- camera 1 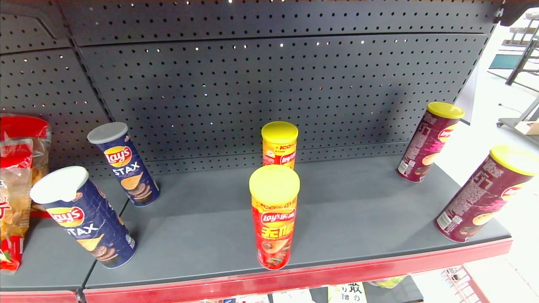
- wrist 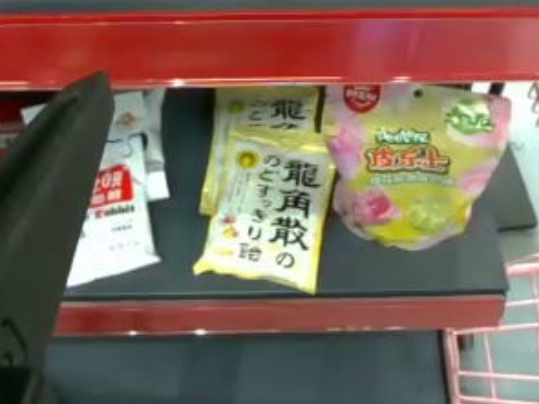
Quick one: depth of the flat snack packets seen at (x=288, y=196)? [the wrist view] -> 680 mm.
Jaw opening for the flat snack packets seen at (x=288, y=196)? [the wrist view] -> 117 mm.
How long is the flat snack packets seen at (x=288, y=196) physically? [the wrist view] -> 182 mm.
